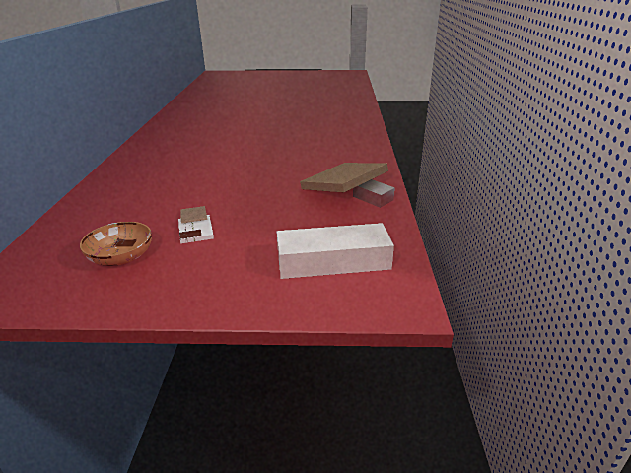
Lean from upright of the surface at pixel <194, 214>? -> 80 deg
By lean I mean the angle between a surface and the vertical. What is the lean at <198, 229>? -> 90 deg
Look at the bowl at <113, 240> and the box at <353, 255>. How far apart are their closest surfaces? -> 24 cm
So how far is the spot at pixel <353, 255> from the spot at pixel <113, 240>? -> 48 cm
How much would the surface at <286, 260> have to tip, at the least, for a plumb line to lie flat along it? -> 0 deg
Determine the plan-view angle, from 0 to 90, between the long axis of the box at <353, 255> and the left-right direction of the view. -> 7 deg
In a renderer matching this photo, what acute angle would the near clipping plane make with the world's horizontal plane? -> 58 deg
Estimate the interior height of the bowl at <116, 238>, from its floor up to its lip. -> 3 cm
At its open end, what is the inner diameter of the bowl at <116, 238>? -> 12 cm
